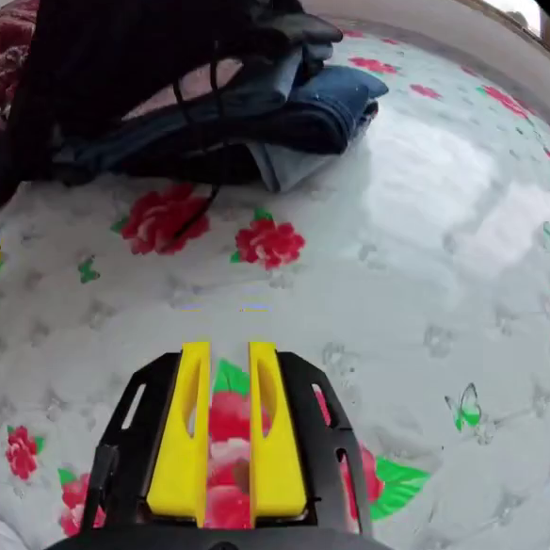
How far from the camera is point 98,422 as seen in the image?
0.23m

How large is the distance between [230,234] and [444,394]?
1.088 feet

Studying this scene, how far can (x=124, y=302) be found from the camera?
319mm

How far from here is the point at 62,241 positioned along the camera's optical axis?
1.296 ft

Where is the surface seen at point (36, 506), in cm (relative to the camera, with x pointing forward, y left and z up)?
(16.0, 32.7, -30.5)

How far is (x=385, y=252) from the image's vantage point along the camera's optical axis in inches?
13.47

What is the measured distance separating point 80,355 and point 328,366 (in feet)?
1.06

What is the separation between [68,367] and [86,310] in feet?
0.29

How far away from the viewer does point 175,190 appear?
42.3 centimetres

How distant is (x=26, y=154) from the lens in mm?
419

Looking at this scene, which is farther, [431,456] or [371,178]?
[371,178]

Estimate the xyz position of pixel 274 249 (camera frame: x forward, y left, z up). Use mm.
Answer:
(349, 0, 34)

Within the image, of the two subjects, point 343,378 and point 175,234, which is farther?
point 175,234

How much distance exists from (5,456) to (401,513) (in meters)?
0.57

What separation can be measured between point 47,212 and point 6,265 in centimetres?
15.2

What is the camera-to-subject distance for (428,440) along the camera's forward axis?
0.23 meters

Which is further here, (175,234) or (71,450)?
(175,234)

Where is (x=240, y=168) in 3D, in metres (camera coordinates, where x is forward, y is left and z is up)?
(0.388, 0.045, 0.161)

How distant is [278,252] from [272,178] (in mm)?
111

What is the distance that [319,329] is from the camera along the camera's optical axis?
0.957 feet

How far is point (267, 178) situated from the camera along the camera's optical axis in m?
0.37
